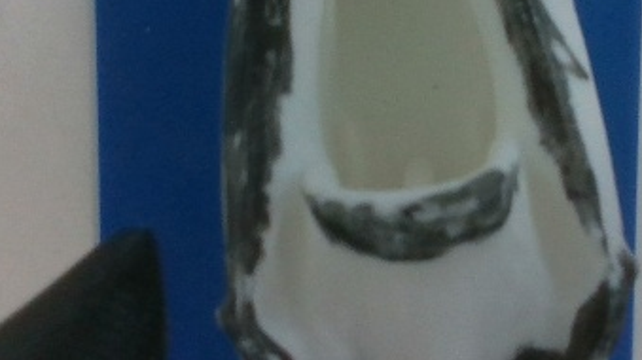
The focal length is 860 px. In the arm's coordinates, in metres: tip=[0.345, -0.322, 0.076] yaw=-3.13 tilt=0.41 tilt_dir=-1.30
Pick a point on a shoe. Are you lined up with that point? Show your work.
Shoe: at (430, 266)
Going straight down, the gripper lands at: (422, 278)
Offset right in the image ~ 0.003 m
Offset up in the image ~ 0.006 m
Image right, in the arm's axes = (cos(yaw), sin(yaw)) = (cos(-3.13), sin(-3.13)) = (-1.000, -0.012)
Image up, in the arm's axes = (-sin(yaw), cos(yaw)) = (0.012, -1.000)
Move = offset right * image right + offset up * image up = 0.003 * (-1.000, -0.012) + 0.006 * (0.012, -1.000) = (-0.003, -0.006) m
Target = tip + move = (0.345, -0.322) + (-0.003, -0.006) = (0.342, -0.328) m
Length of the move = sqrt((-0.003)**2 + (-0.006)**2) = 0.007 m
Lined up (within 0.02 m)? 0.007 < 0.02, so yes
